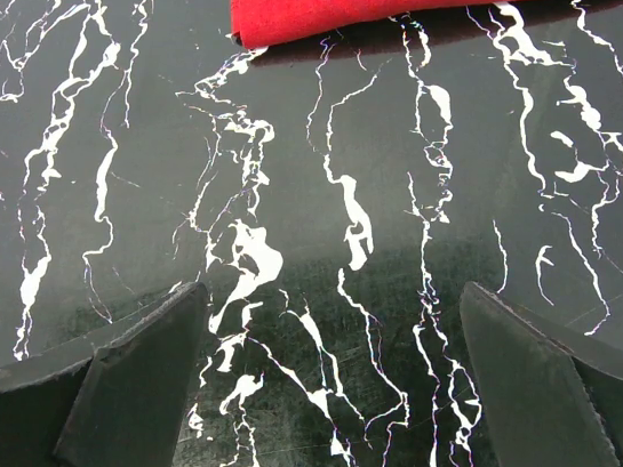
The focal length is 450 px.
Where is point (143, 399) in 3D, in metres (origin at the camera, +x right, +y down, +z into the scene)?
(-0.038, 0.038, 0.104)

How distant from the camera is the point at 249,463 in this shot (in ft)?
0.616

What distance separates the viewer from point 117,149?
0.276 meters

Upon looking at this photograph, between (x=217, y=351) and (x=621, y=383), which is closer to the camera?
(x=621, y=383)

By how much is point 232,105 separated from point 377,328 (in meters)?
0.159

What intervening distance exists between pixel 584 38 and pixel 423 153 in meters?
0.115

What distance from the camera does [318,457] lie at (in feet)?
0.600

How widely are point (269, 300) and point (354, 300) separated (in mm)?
41

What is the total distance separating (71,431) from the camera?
7.7 cm

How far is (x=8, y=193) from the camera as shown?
28.0 cm

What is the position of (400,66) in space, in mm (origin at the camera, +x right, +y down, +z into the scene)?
(52, -96, 256)

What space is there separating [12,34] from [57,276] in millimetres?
216

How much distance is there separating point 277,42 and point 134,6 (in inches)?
5.02

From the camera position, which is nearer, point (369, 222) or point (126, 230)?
point (369, 222)

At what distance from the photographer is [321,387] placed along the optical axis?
194 mm

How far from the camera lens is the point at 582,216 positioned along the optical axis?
0.199m

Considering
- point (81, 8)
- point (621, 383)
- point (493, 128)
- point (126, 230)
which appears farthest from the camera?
point (81, 8)

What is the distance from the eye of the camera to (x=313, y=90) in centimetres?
26.2

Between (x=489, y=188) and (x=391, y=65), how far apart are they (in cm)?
9.7

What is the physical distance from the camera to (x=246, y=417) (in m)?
0.196

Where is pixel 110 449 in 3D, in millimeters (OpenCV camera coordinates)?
(-40, 43, 90)

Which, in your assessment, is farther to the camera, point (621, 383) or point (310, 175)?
point (310, 175)

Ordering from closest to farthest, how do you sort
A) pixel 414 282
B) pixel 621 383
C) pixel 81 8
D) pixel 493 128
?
1. pixel 621 383
2. pixel 414 282
3. pixel 493 128
4. pixel 81 8
